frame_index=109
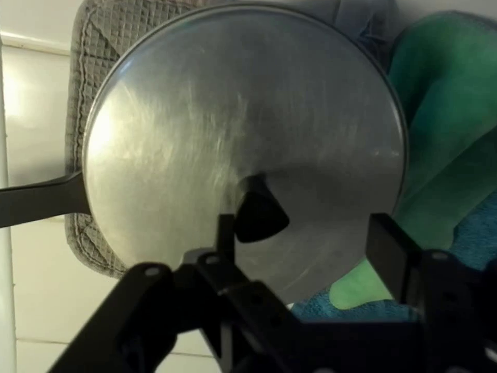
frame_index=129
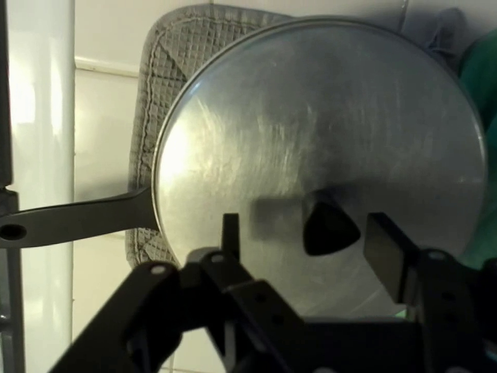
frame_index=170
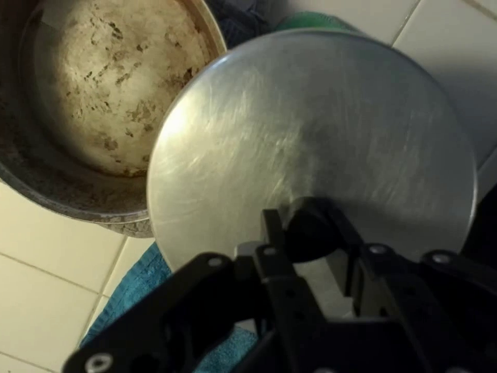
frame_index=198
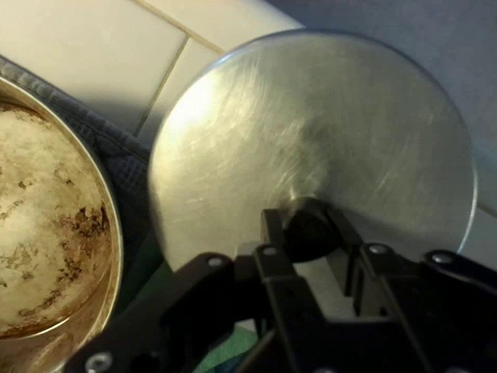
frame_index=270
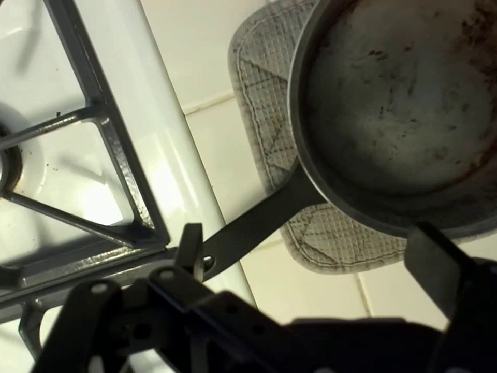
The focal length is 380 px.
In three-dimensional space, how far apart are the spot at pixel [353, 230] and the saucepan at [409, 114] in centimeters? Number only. 8.8
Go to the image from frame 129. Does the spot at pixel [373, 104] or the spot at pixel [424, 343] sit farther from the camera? spot at pixel [373, 104]
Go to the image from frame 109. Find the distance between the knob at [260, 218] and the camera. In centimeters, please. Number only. 15.5
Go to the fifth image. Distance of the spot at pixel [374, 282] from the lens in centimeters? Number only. 29.3
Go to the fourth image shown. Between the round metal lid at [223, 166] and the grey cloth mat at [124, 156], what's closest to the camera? round metal lid
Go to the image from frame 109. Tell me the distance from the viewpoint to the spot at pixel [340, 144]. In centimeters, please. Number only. 18.1
